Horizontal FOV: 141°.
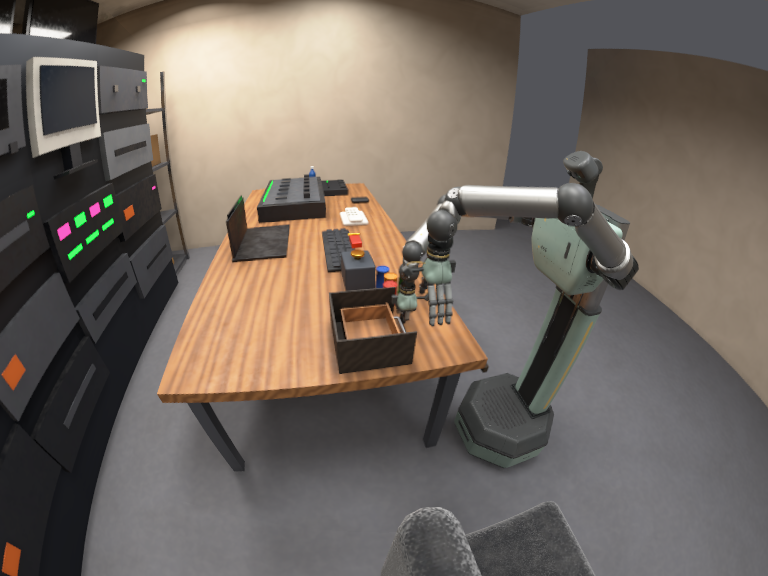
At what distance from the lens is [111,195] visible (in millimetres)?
1445

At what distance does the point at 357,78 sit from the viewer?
9.543ft

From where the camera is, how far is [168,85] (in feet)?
7.737

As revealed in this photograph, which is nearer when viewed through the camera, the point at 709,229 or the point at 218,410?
the point at 218,410

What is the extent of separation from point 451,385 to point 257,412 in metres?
1.160

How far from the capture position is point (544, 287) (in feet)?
9.958

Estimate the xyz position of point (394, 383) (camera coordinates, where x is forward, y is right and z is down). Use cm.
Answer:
(105.2, 3.7, 33.3)

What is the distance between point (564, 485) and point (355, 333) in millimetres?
1424

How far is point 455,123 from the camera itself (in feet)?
11.240

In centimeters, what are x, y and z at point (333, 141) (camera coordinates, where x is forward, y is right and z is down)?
(325.3, -57.6, -167.1)

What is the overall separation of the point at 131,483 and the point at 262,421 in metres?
0.918

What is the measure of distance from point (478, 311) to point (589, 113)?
3.879 meters

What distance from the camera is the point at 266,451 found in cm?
143.6

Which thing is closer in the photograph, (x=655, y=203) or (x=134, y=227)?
(x=134, y=227)

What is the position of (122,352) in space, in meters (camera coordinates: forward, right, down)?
(1.625, -1.852, 0.457)

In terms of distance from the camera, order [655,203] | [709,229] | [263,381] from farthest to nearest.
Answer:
[655,203]
[709,229]
[263,381]

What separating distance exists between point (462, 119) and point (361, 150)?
1339mm

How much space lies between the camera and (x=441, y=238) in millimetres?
728

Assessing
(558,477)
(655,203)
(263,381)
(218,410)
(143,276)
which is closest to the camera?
(263,381)

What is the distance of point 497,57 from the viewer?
118.47 inches

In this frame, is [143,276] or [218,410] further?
[143,276]

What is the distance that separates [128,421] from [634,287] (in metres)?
5.316

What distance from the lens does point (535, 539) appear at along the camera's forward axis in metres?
0.660
